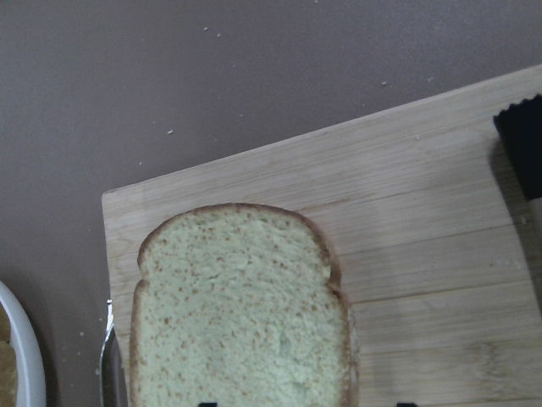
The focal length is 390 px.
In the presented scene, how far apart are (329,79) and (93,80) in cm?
17.2

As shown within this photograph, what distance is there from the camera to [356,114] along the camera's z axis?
21.2cm

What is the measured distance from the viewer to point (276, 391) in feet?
0.551

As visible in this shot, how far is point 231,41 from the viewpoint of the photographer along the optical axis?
0.246 metres

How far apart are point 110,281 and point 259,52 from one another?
0.544 feet

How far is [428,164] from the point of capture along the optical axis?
0.186 meters

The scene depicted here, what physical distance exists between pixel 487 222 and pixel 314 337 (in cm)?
9.2

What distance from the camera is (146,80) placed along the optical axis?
0.265 meters

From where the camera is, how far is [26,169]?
0.293 metres

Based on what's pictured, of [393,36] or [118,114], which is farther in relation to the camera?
[118,114]

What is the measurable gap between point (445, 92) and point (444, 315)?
0.105 metres

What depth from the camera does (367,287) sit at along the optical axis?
0.189 meters

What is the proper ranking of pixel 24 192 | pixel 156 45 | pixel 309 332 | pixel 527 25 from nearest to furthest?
pixel 309 332, pixel 527 25, pixel 156 45, pixel 24 192

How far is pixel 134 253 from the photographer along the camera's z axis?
233 millimetres

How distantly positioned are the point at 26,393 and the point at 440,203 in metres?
0.264

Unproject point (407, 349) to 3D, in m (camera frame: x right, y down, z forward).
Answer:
(0.063, 0.068, 0.180)

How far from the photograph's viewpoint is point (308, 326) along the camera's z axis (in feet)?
0.550

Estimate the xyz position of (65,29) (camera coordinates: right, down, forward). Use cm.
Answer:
(-15.7, -13.2, 29.7)

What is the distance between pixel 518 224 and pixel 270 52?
0.529 ft

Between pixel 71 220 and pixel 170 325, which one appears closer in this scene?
pixel 170 325

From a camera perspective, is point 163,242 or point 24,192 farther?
point 24,192

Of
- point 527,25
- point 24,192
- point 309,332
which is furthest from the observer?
point 24,192

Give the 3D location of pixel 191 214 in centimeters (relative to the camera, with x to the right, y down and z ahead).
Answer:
(-3.9, 0.6, 19.0)
